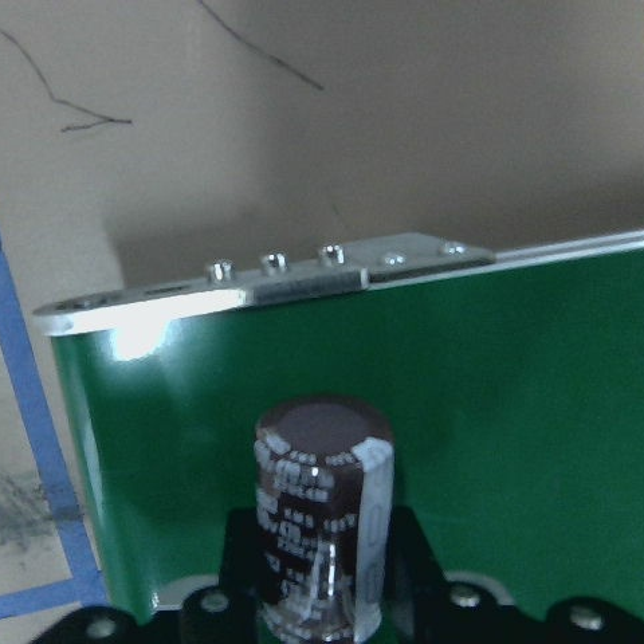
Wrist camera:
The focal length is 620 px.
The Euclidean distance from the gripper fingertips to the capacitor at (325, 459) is 4.4 centimeters.
